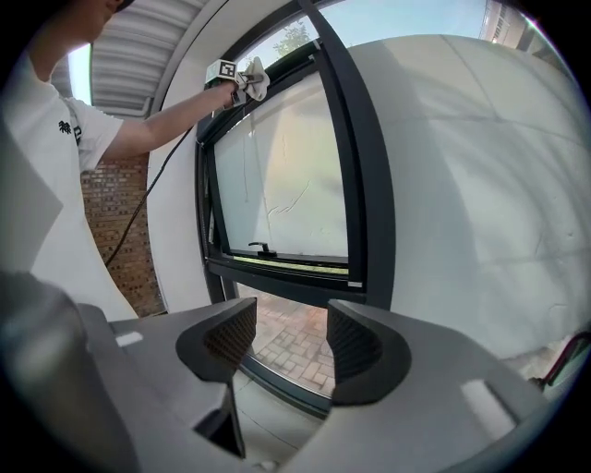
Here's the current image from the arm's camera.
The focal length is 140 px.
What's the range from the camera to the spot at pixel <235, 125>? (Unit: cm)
61.4
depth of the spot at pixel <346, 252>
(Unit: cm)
44.9
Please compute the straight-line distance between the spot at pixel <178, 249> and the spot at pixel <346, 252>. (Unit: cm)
85.7
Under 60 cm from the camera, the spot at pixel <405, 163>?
Yes.
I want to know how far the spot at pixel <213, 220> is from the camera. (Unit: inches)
30.5
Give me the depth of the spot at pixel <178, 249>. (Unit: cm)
66.4
